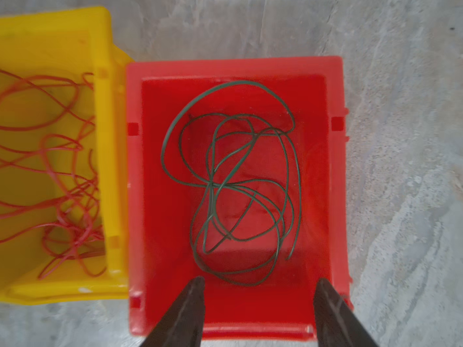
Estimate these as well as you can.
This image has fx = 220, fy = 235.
**State whether the yellow bin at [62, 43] appears left or right of the gripper. Use a full sentence.**
Aligning the TCP with the yellow bin requires a shift to the left.

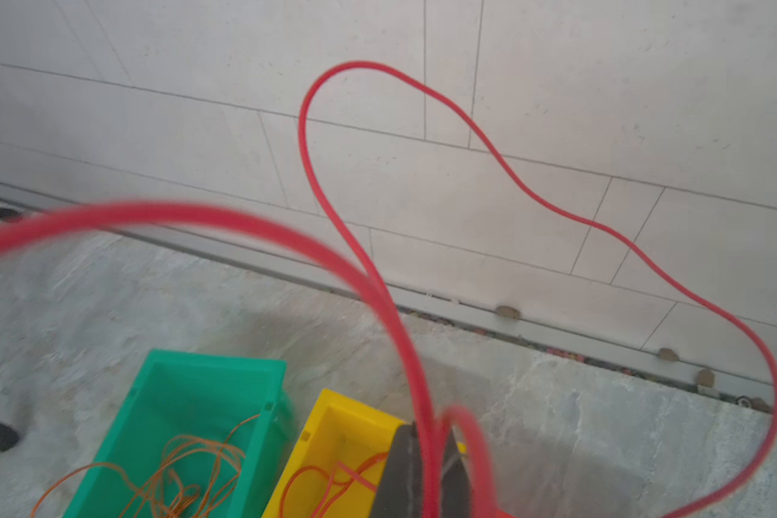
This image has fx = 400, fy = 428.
**State whether the green bin at [194, 394] appears left or right of the gripper. Use a full sentence.**
Aligning the TCP with the green bin at [194, 394] requires a shift to the left.

